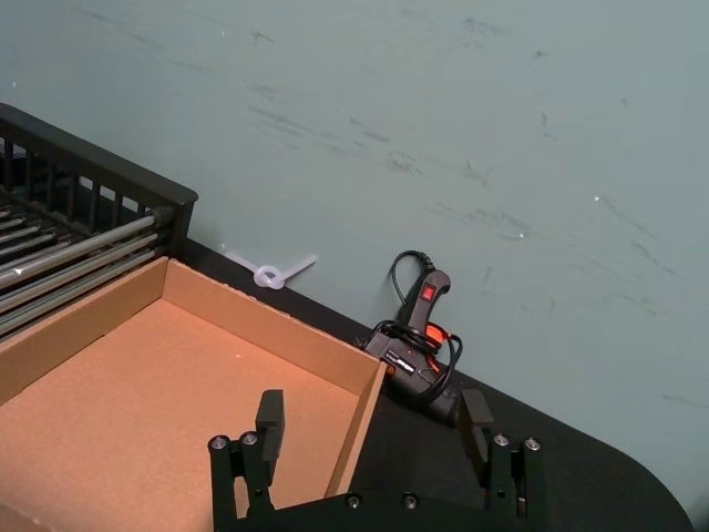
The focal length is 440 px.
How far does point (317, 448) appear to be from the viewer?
29.6 centimetres

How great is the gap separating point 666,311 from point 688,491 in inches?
7.77

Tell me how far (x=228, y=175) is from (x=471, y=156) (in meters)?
0.23

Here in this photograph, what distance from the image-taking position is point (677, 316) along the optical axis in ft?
1.18

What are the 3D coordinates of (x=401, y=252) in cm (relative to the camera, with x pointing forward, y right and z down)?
(40.6, 4.1, -1.9)

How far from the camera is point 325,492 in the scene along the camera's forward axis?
0.27m

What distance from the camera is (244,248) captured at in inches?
18.09

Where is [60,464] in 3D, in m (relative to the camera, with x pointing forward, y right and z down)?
(0.228, -0.157, 0.102)

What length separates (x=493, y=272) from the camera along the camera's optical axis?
388mm

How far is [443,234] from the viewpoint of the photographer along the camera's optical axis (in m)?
0.39

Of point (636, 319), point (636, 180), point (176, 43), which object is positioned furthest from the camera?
point (176, 43)

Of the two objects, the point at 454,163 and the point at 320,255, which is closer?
the point at 454,163

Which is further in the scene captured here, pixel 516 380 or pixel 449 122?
pixel 516 380

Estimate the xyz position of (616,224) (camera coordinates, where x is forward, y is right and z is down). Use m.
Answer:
(0.347, 0.207, -0.039)

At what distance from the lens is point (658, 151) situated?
32.1 cm

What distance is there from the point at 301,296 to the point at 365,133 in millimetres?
176

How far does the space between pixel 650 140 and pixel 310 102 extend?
27.1cm

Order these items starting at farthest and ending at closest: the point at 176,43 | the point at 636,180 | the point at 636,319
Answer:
the point at 176,43 > the point at 636,319 > the point at 636,180

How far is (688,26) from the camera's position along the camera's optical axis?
292 mm

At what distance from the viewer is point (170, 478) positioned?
0.795 feet

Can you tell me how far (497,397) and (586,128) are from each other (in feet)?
0.83

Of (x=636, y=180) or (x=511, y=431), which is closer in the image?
(x=636, y=180)

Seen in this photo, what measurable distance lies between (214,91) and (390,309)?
26.8cm
